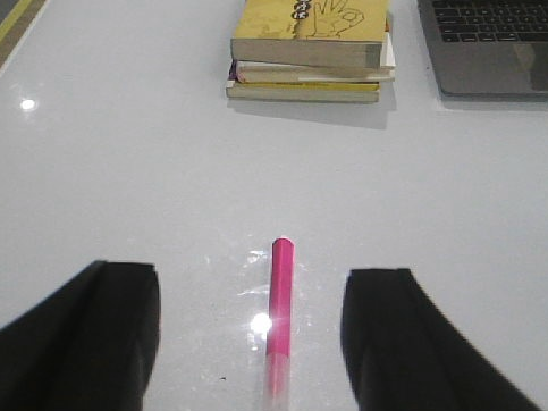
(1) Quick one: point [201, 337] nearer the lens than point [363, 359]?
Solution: No
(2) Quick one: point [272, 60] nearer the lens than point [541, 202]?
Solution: No
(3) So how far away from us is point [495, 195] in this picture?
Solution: 471 mm
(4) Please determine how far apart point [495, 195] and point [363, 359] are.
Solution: 412 mm
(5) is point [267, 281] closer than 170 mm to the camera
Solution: No
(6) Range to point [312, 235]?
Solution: 447 mm
